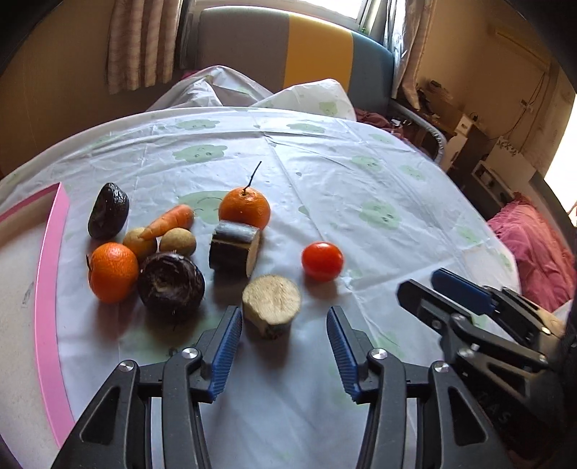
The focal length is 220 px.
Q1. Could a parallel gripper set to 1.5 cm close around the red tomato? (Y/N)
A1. N

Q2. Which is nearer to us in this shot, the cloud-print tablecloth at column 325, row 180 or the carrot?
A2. the carrot

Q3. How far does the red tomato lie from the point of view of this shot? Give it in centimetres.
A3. 15.1 cm

